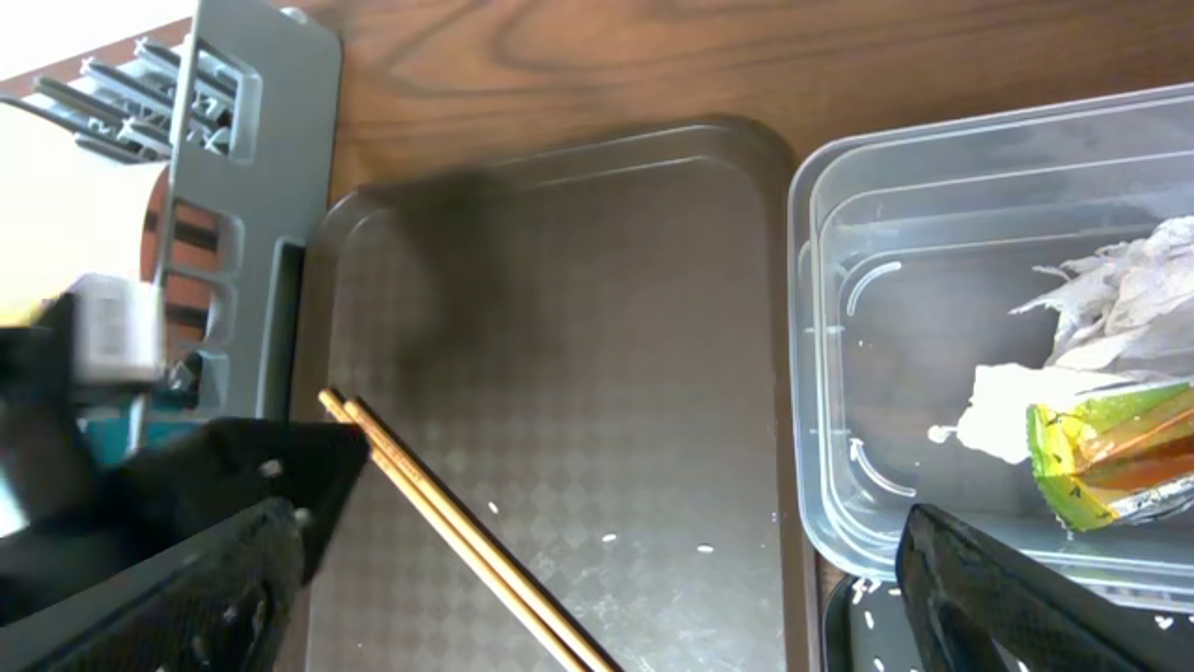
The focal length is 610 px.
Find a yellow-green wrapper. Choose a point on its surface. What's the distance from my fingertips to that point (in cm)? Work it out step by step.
Where the fingertips would meet: pixel (590, 555), depth ≈ 9.5 cm
Yellow-green wrapper: pixel (1110, 448), depth ≈ 20.9 cm
Forward = object depth - fingertip depth = 20.9 - 9.5 = 11.4 cm
Right of the fingertips ≈ 18.2 cm
Down from the fingertips ≈ 0.6 cm
Straight-line distance = sqrt(forward^2 + right^2 + down^2) = sqrt(11.4^2 + 18.2^2 + 0.6^2) = 21.5 cm
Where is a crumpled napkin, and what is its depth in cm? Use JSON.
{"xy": [1120, 301], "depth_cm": 21.8}
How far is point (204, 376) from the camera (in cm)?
33.5
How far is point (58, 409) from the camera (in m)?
0.19
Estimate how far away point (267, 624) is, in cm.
8.7
